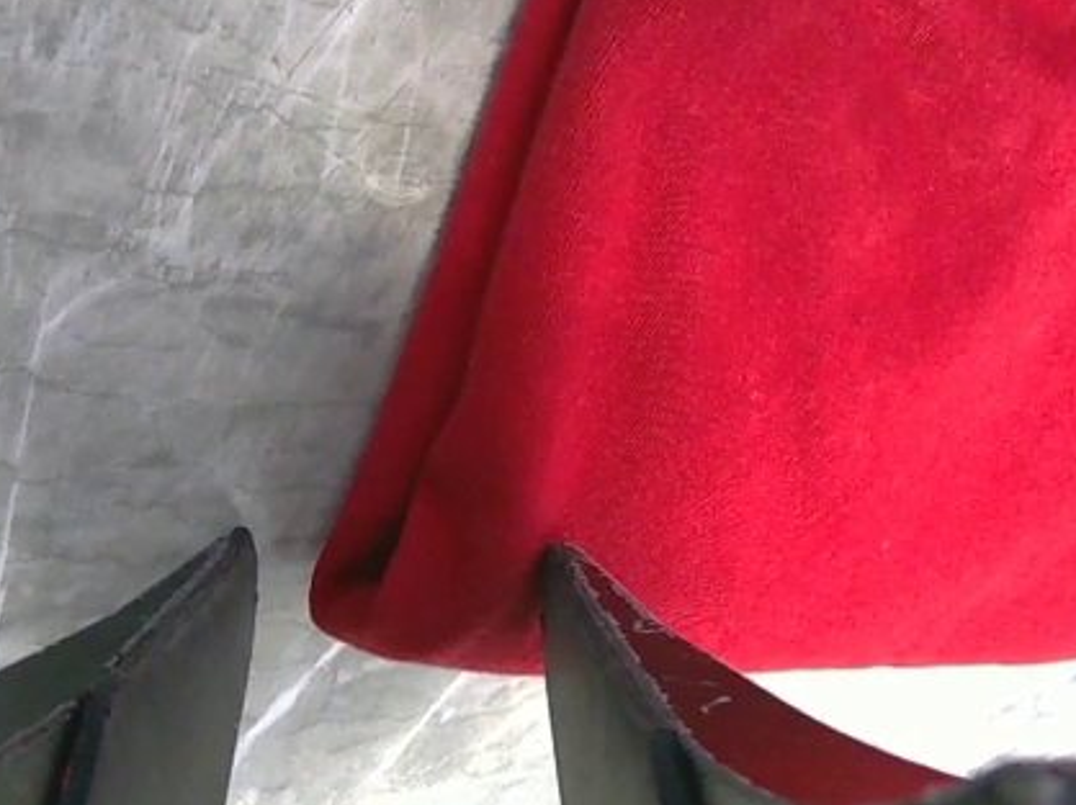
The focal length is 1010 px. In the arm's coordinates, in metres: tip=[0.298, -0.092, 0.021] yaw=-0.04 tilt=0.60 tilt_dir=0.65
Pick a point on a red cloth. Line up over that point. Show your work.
Red cloth: at (843, 302)
Spot straight below the gripper: (396, 563)
Offset right in the image ≈ 0.072 m
Offset up in the image ≈ 0.033 m
Image right, in the arm's axes = (cos(yaw), sin(yaw)) = (cos(-0.04), sin(-0.04)) = (0.999, -0.040)
Image up, in the arm's axes = (-sin(yaw), cos(yaw)) = (0.040, 0.999)
Move = offset right · image right + offset up · image up = 0.072 · (0.999, -0.040) + 0.033 · (0.040, 0.999) = (0.073, 0.030) m
Goal = tip + move = (0.298, -0.092) + (0.073, 0.030) = (0.371, -0.062) m
Distance to move = √(0.073² + 0.030²) = 0.079 m
Already lined up (within 0.02 m)? 0.079 ≥ 0.02, so no
